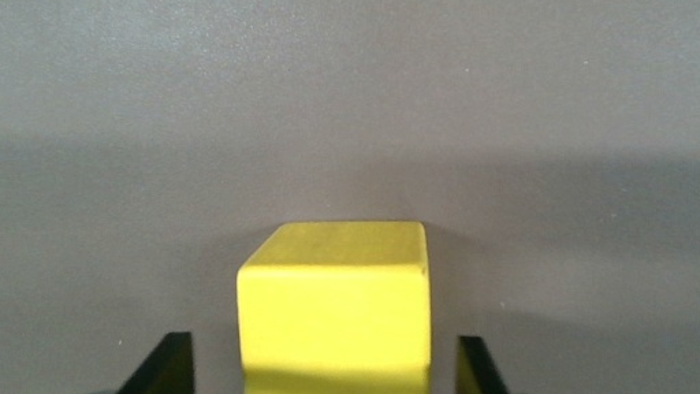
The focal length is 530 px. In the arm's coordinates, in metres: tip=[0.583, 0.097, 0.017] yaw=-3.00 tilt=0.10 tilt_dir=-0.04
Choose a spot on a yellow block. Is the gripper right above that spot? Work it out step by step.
Yellow block: pixel (335, 329)
Spot straight below the gripper: (329, 356)
Error right in the image ≈ 0.006 m
Error up in the image ≈ 0.019 m
Image right, in the arm's axes = (cos(yaw), sin(yaw)) = (cos(-3.00), sin(-3.00)) = (-0.990, -0.141)
Image up, in the arm's axes = (-sin(yaw), cos(yaw)) = (0.141, -0.990)
Move = error right × image right + error up × image up = 0.006 × (-0.990, -0.141) + 0.019 × (0.141, -0.990) = (-0.003, -0.020) m
New position = tip + move = (0.583, 0.097) + (-0.003, -0.020) = (0.580, 0.077) m
Distance to move = √((-0.003)² + (-0.020)²) = 0.02022 m
Lined up (within 0.02 m)? 0.02022 ≥ 0.02, so no
